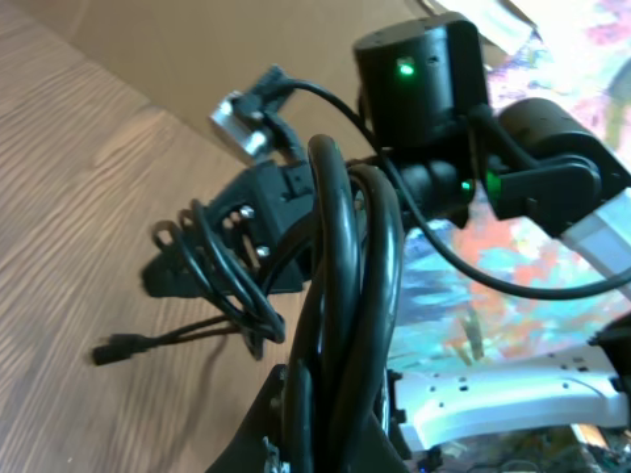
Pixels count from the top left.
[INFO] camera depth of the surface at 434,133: 25 centimetres
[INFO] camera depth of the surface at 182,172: 73 centimetres
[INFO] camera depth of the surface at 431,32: 23 centimetres
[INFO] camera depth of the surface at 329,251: 7 centimetres
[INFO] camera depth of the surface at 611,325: 39 centimetres
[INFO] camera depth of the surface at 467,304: 116 centimetres
